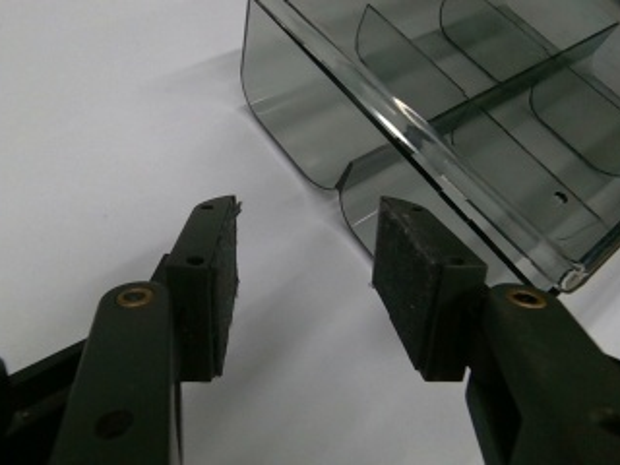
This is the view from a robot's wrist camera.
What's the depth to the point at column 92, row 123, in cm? 14.7 centimetres
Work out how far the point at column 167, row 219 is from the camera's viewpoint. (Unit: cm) 13.6 centimetres
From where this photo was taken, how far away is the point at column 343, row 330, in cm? 13.3 centimetres
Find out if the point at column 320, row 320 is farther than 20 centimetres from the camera no
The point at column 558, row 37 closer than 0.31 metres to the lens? yes
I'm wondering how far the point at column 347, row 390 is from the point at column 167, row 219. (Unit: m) 0.078 metres
